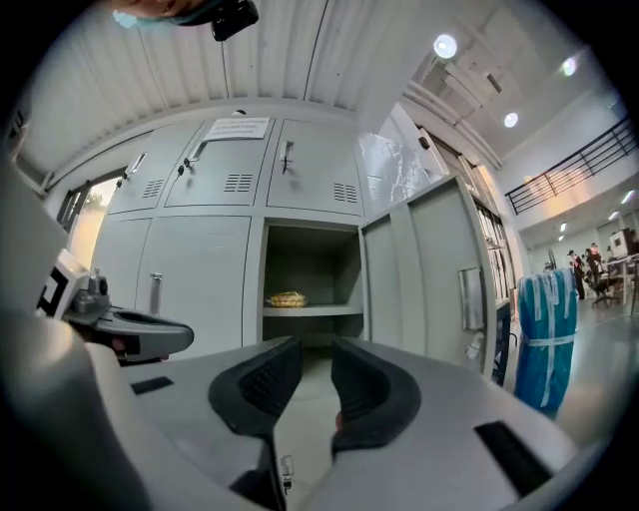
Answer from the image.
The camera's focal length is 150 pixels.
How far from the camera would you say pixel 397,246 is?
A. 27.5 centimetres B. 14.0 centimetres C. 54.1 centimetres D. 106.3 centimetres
A.
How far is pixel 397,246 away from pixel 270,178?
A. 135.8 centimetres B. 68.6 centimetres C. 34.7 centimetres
C.
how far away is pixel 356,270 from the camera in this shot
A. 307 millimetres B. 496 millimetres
B.
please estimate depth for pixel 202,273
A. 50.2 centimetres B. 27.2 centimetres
B.
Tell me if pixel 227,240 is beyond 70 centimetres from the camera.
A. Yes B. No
B.
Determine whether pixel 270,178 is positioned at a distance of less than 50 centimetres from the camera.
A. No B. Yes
B.
